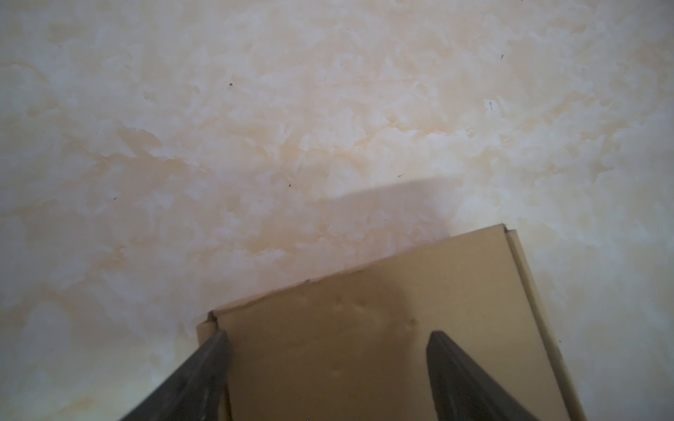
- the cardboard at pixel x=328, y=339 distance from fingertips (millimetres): 10
